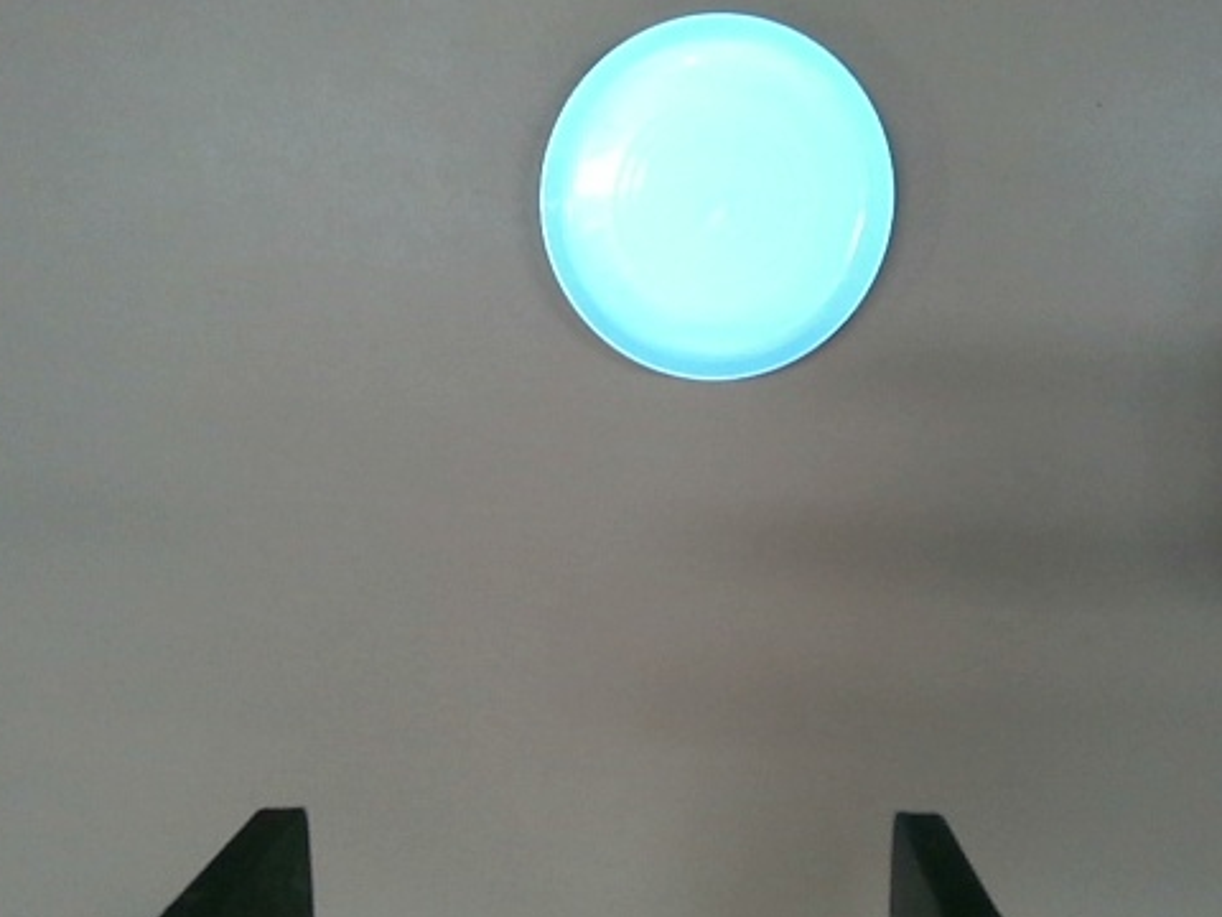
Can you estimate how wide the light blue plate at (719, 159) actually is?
18.6 cm
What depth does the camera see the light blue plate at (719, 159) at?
52.5 cm
